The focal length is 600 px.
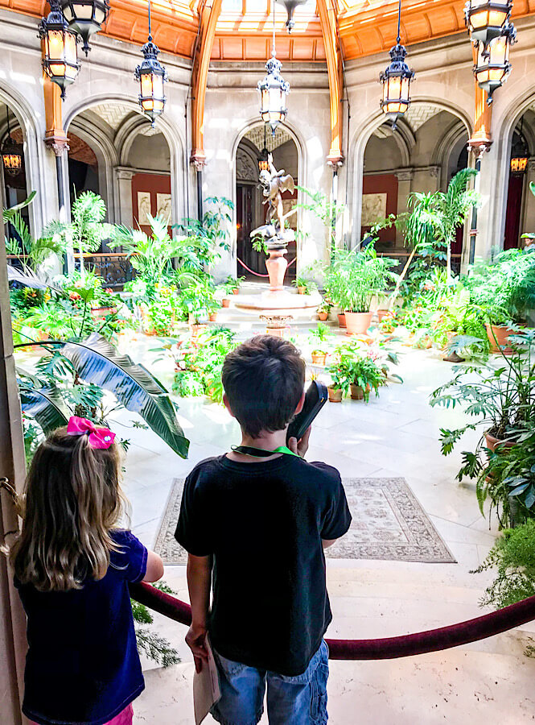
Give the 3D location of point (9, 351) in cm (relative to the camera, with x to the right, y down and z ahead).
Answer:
(-65, -3, 149)

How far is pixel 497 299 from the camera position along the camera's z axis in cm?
888

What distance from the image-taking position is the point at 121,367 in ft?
8.95

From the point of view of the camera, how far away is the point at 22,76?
33.8 feet

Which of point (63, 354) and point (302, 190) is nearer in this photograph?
point (63, 354)

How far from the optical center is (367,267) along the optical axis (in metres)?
10.6

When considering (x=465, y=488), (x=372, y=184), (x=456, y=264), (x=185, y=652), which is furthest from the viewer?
(x=372, y=184)

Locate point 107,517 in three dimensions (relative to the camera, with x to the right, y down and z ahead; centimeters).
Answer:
(-36, 35, 136)

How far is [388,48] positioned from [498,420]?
9.46 meters

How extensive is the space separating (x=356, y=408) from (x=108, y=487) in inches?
215

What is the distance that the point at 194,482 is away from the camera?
53.2 inches

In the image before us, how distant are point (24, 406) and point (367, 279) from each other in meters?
8.54

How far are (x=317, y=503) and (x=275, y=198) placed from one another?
8.72 meters

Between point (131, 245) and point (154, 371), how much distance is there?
4755mm

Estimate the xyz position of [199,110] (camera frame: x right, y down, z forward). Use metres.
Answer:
(-1.42, -5.30, 12.57)

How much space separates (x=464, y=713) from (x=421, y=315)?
28.1ft

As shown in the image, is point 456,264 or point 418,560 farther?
point 456,264

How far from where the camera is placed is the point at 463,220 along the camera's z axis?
11.0m

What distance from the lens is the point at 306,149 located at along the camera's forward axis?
42.7 feet

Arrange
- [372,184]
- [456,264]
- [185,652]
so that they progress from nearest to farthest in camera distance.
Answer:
[185,652], [456,264], [372,184]

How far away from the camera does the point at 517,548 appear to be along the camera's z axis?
8.18 ft

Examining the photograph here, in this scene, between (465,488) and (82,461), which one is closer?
(82,461)

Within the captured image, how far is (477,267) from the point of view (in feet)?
33.5
